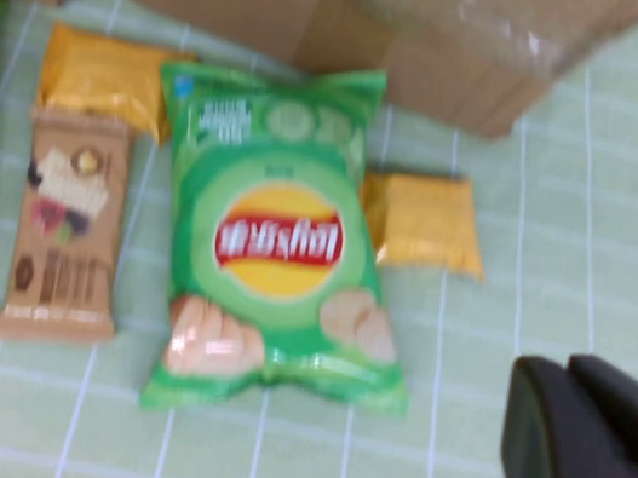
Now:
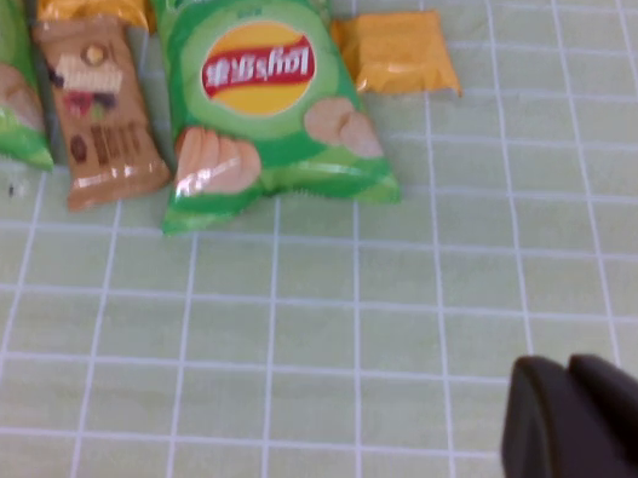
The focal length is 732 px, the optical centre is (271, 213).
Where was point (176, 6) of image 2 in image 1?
[198, 141]
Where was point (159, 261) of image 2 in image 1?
[128, 435]
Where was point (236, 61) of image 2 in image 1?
[256, 227]
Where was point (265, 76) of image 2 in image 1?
[286, 253]
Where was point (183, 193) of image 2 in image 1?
[171, 367]
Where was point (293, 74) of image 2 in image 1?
[317, 256]
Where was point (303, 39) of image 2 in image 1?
[334, 215]
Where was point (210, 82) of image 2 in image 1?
[223, 248]
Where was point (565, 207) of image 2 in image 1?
hidden
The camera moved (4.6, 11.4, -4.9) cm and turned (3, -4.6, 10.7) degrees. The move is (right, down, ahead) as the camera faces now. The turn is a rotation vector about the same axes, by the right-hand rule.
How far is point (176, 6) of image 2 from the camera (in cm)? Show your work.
Match in image 1: (198, 141)
Lens distortion: small
Corrected for the turn = (198, 141) rotated by (-3, 4.6, -10.7) degrees = (248, 189)
Parallax in y = 189 - 6 = 183 px
Pixels from centre = 189 - 213 = -24 px
Depth = (focal length · move down - pixels from centre · move ahead) / parallax = (732 · 11.4 - (-24) · (-4.9)) / 183 = (8344.8 - 117.6) / 183 = 8227.2 / 183 = 45.0 cm
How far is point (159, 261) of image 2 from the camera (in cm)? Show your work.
Match in image 1: (128, 435)
Lens distortion: small
Corrected for the turn = (128, 435) rotated by (-3, 4.6, -10.7) degrees = (233, 492)
Parallax in y = 492 - 261 = 231 px
Pixels from centre = 492 - 213 = 279 px
Depth = (focal length · move down - pixels from centre · move ahead) / parallax = (732 · 11.4 - 279 · (-4.9)) / 231 = (8344.8 - (-1367.1)) / 231 = 9711.9 / 231 = 42.0 cm
